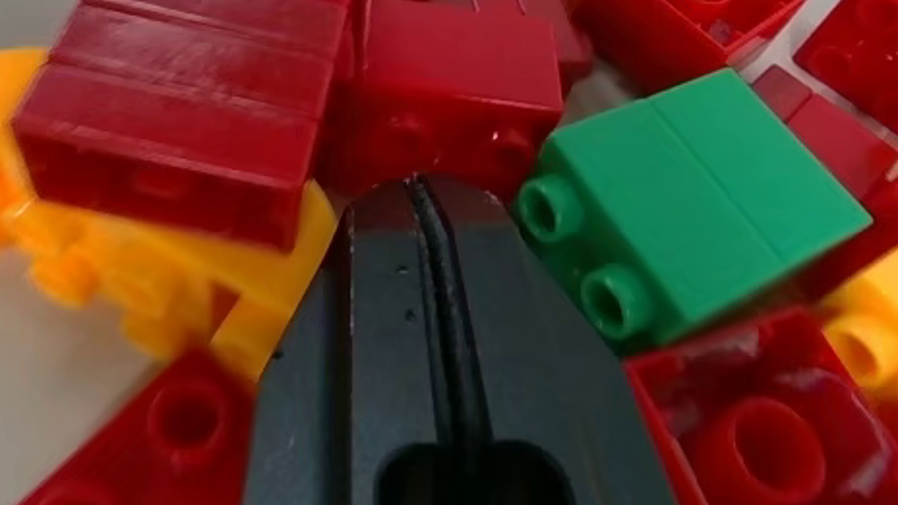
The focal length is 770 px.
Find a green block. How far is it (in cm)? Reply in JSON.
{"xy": [695, 196], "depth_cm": 10.4}
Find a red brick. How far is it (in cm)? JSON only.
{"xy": [448, 89], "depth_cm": 10.9}
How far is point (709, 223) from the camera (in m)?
0.10
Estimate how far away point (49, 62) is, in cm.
8.6
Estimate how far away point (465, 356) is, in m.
0.06
